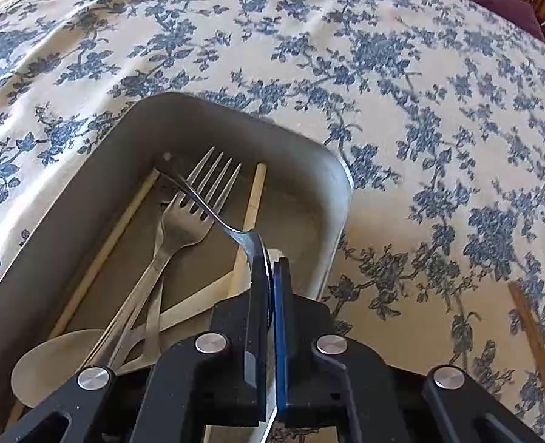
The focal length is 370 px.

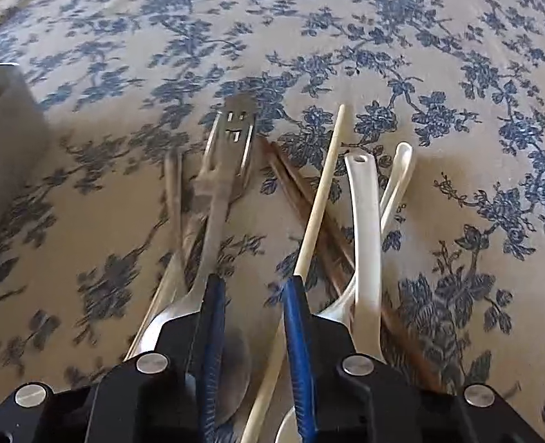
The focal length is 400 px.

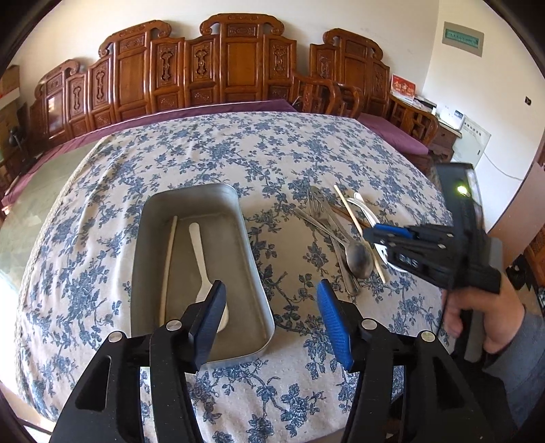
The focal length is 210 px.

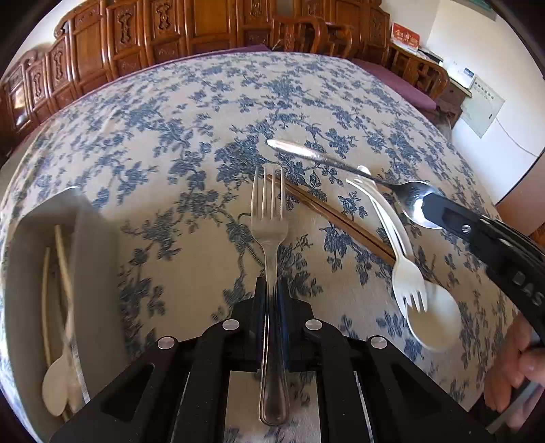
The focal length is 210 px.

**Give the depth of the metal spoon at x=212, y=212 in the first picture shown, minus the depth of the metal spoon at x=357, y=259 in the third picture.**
-4.1 centimetres

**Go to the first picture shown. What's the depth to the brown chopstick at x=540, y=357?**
19.8 centimetres

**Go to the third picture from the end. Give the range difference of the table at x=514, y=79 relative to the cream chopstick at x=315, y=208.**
6.4 centimetres

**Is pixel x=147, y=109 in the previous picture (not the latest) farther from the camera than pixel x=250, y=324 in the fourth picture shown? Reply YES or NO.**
YES

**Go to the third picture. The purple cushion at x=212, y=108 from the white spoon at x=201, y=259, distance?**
106.1 centimetres

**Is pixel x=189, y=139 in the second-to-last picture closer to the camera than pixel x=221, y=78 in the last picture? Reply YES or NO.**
NO

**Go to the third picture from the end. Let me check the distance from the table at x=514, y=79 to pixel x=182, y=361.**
29.7 centimetres

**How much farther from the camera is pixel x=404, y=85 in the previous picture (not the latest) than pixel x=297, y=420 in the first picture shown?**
110.2 centimetres

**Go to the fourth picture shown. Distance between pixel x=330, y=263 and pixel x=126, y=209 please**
18.1 centimetres

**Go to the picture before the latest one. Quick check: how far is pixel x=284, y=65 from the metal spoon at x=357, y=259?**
133.7 centimetres

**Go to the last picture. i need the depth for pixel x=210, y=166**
18.5 centimetres

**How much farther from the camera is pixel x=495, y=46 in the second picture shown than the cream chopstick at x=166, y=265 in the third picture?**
4.5 centimetres

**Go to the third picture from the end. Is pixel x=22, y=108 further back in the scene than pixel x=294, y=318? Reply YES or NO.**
YES

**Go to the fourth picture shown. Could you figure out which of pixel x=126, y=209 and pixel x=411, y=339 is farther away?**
pixel x=126, y=209

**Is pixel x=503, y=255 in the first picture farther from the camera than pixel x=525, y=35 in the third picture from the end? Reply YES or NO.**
NO

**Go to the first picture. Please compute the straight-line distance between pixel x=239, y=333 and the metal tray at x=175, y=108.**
14.4 centimetres

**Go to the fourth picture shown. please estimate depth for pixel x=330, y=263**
14.8 centimetres

